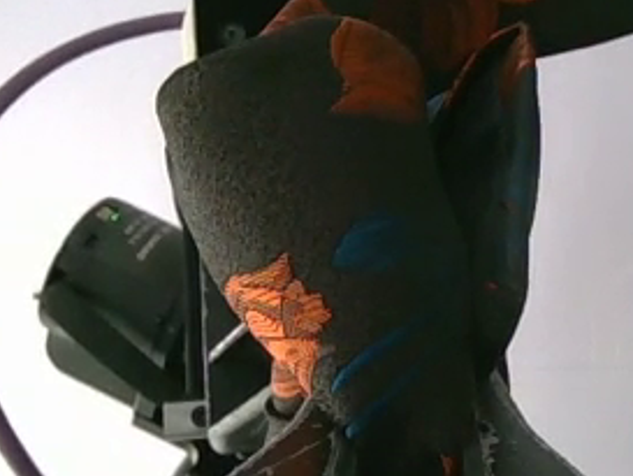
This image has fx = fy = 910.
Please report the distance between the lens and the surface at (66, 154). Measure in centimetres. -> roughly 89 cm
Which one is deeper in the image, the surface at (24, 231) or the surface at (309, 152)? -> the surface at (24, 231)
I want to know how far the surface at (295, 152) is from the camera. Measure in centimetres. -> roughly 12 cm
